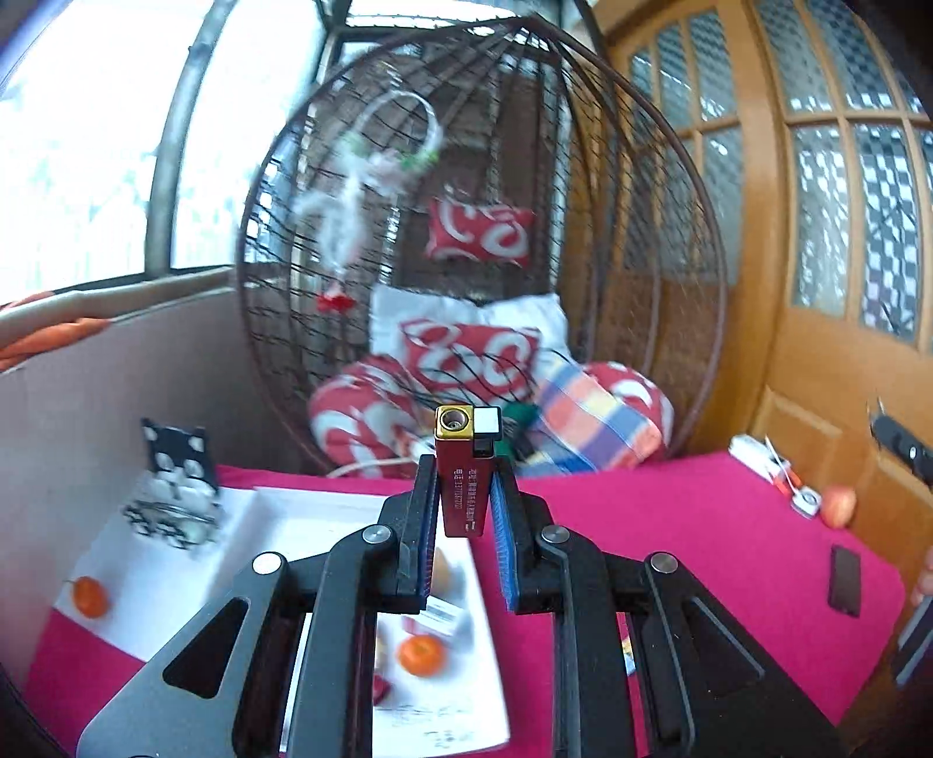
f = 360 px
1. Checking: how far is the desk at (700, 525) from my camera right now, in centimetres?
43.1cm
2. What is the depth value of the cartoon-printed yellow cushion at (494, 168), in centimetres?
This photo doesn't show any cartoon-printed yellow cushion.
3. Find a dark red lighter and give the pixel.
(463, 476)
